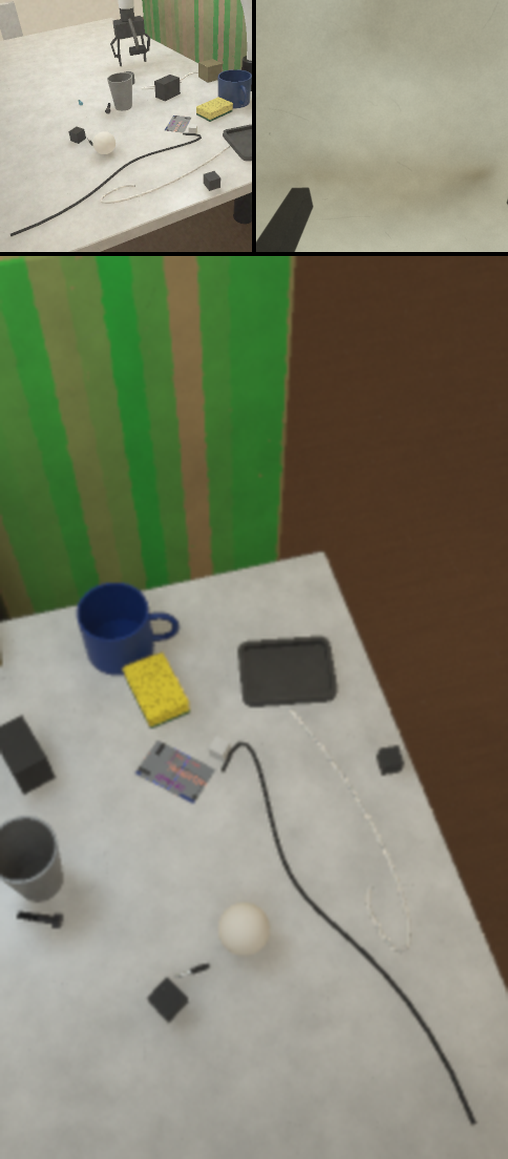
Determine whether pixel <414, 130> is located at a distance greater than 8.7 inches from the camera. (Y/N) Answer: N
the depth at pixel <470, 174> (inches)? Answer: about 4.3 inches
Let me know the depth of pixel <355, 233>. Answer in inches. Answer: about 5.5 inches
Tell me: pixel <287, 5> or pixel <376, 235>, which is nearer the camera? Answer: pixel <287, 5>
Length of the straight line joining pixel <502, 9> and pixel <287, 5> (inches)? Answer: about 2.9 inches
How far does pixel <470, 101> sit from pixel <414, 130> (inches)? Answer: about 1.1 inches
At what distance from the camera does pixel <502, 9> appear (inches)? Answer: about 2.7 inches
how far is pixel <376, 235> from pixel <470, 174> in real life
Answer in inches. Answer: about 3.0 inches
